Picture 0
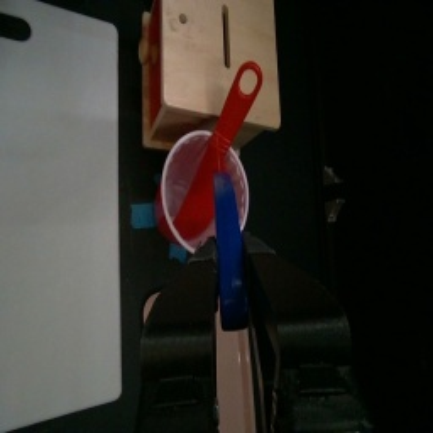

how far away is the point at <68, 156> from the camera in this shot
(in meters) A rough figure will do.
0.31 m
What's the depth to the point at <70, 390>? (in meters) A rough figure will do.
0.28 m
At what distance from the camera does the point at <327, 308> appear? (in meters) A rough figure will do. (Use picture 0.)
0.08 m
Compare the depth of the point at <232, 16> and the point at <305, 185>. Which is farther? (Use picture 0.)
the point at <305, 185>
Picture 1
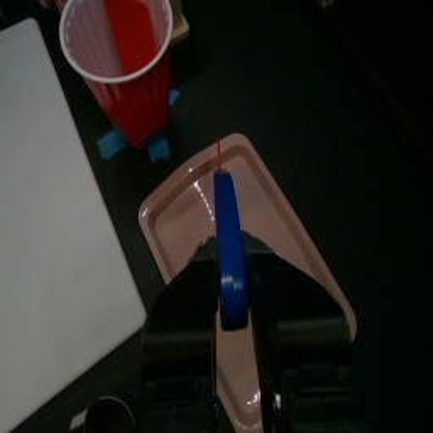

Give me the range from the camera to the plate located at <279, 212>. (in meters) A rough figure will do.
0.30 m
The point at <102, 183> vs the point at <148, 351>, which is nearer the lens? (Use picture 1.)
the point at <148, 351>
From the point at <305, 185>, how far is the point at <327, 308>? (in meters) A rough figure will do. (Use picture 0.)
0.43 m
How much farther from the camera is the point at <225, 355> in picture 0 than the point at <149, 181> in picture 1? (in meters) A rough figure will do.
0.07 m
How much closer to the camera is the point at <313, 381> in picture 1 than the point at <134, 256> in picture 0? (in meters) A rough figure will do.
0.27 m
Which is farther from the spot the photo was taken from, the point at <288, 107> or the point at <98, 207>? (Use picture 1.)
the point at <288, 107>
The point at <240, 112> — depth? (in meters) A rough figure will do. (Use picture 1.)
0.34 m
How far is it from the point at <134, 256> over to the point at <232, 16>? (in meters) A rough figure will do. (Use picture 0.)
0.25 m
